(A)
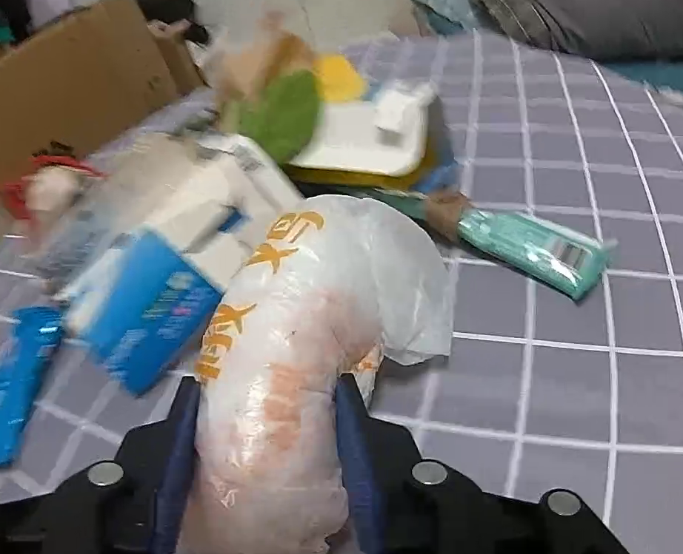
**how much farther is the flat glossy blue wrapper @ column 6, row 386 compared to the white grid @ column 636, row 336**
about 3.4 cm

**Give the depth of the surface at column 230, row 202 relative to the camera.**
about 20.1 cm

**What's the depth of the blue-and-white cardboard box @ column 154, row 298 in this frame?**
about 18.2 cm

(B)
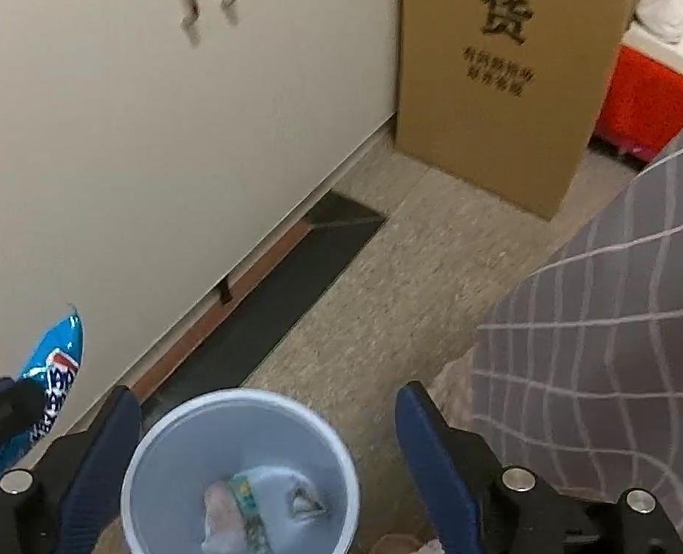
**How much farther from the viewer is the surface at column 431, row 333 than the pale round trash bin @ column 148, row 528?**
about 40.8 cm

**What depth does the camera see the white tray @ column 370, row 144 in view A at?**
about 20.6 cm

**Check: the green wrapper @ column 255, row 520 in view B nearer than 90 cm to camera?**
yes

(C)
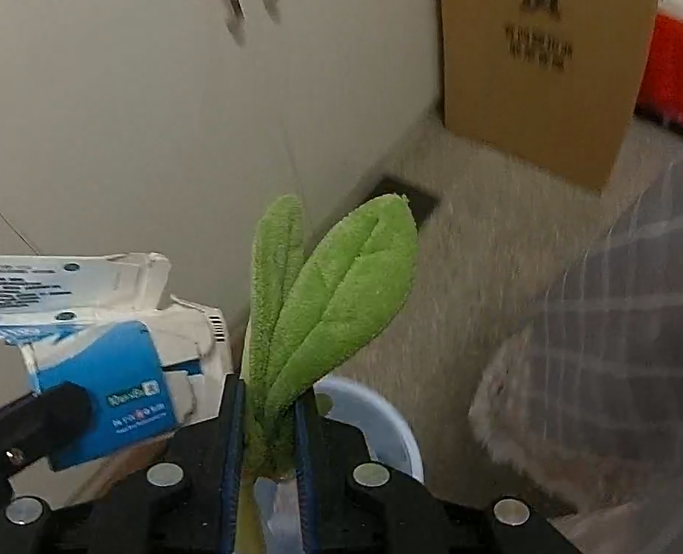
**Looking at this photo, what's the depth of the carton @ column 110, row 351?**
about 15.3 cm

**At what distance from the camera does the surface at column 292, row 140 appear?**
about 69.9 cm

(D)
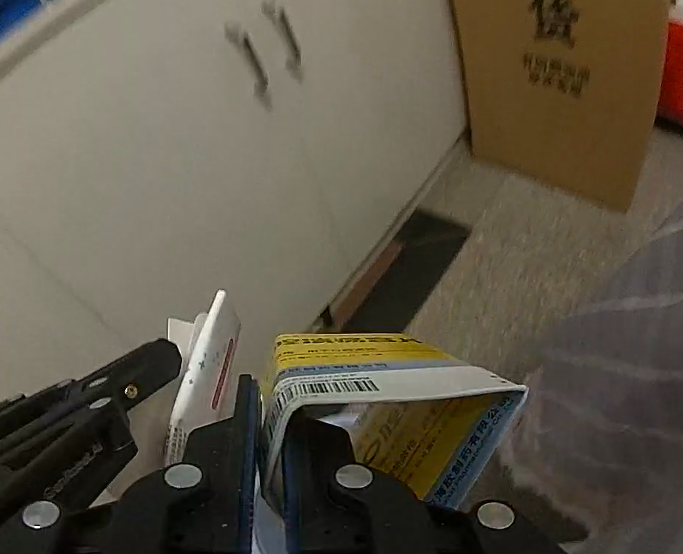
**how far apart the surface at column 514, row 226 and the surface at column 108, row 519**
about 104.4 cm

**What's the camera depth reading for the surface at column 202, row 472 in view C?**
about 7.9 cm

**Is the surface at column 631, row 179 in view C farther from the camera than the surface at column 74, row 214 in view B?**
yes

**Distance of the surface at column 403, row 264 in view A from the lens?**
about 15.3 cm

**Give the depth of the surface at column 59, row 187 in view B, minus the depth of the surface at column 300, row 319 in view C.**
31.7 cm

